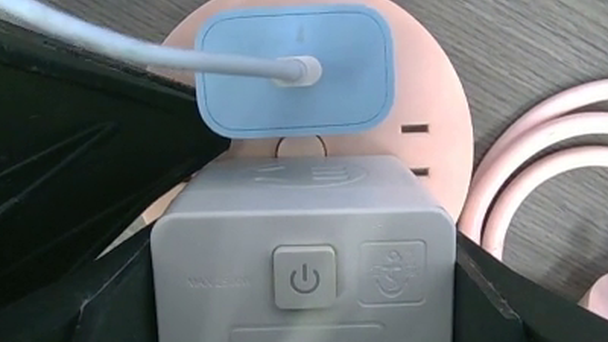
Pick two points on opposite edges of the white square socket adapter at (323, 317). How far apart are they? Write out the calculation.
Real span ≈ 5.6 cm
Edges: (158, 324), (451, 313)
Apparent span = sqrt((451 - 158)^2 + (324 - 313)^2) = 293 px
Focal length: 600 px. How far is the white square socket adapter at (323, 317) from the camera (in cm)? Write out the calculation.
Depth = focal length * real span / apparent span = 600 * 5.6 / 293 = 11.5 cm
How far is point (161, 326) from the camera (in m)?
0.113
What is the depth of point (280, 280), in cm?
11.1
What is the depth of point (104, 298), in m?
0.094
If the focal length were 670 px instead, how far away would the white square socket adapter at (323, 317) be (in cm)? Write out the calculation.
Depth = focal length * real span / apparent span = 670 * 5.6 / 293 = 12.8 cm
